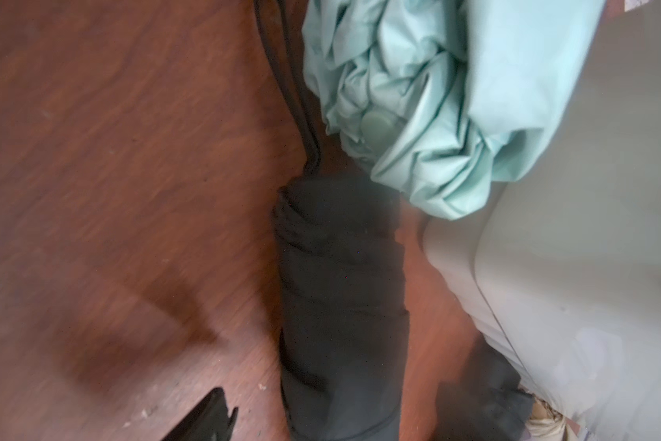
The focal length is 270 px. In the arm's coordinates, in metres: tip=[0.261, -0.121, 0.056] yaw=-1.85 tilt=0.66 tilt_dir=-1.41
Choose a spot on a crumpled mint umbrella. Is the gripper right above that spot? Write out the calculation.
Crumpled mint umbrella: pixel (436, 103)
Going straight down, the gripper lands at: (330, 387)
Gap right in the image ≈ 0.024 m
Gap up in the image ≈ 0.090 m
Image right, in the arm's axes = (cos(yaw), sin(yaw)) = (cos(-1.85), sin(-1.85)) = (-0.276, -0.961)
Image up, in the arm's axes = (-sin(yaw), cos(yaw)) = (0.961, -0.276)
Move = gap right × image right + gap up × image up = 0.024 × (-0.276, -0.961) + 0.090 × (0.961, -0.276) = (0.080, -0.048) m
Target = tip + move = (0.261, -0.121) + (0.080, -0.048) = (0.341, -0.169) m
Length of the move = √(0.080² + (-0.048)²) = 0.093 m
Lined up (within 0.02 m)? 0.093 ≥ 0.02, so no
